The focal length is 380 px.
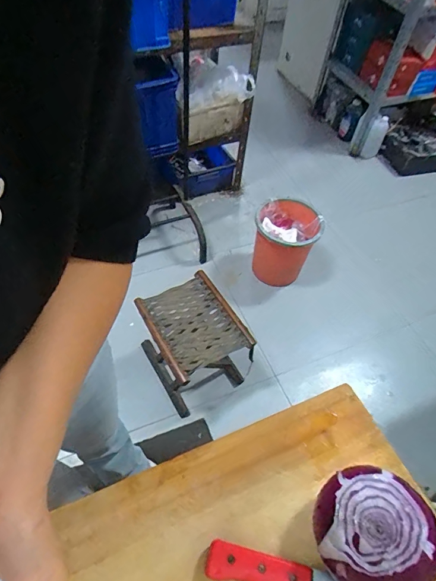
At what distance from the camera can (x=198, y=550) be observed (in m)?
0.374

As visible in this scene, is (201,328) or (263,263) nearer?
(201,328)

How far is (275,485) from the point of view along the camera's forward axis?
1.364 feet

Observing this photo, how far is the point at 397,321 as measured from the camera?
155.6 cm

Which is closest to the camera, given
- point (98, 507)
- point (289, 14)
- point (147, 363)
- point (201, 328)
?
point (98, 507)

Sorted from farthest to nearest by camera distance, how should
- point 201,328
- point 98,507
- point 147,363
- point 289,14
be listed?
point 289,14, point 147,363, point 201,328, point 98,507

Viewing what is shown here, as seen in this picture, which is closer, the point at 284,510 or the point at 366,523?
the point at 366,523

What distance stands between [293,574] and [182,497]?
0.424 feet

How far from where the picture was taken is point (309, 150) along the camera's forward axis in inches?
87.69

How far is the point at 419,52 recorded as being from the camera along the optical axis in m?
1.789

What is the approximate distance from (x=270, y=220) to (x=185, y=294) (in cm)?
49.7

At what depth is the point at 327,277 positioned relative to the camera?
1.744 metres

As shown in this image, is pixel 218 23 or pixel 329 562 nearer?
pixel 329 562

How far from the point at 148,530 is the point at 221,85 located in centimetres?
146.8

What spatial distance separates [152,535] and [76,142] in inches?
14.78

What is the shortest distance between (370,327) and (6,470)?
1.538m

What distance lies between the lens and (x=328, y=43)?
2.023 metres

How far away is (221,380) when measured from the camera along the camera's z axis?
4.168 feet

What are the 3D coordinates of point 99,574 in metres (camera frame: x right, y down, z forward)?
(-0.114, 0.274, 0.355)

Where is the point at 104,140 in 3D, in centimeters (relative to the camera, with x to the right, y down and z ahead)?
(-7.9, -10.4, 26.6)

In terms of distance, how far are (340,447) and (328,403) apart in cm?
5.4

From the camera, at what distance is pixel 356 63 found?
1.916 metres

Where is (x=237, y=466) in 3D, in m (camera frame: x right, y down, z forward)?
(0.022, 0.201, 0.424)
